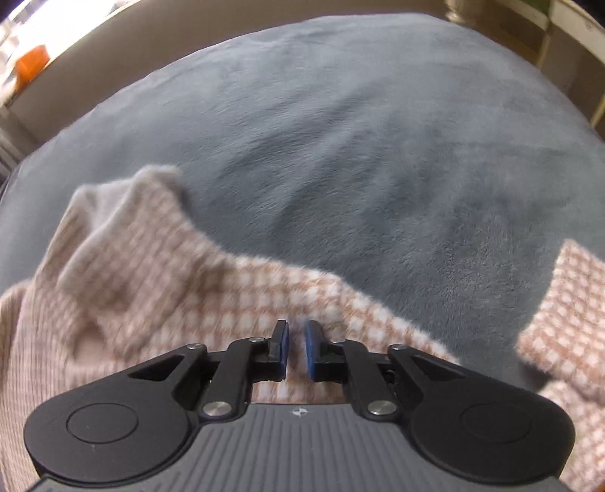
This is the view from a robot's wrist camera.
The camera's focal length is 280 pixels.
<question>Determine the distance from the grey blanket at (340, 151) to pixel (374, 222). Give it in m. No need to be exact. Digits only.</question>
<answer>0.07</answer>
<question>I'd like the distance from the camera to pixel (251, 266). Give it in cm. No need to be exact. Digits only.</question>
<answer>15</answer>
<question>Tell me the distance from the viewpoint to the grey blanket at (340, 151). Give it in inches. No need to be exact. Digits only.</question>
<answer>8</answer>
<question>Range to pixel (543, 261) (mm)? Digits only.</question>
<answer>148</answer>
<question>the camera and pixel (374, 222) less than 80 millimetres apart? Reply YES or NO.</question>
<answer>NO</answer>
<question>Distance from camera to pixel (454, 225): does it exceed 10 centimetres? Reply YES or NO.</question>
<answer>YES</answer>
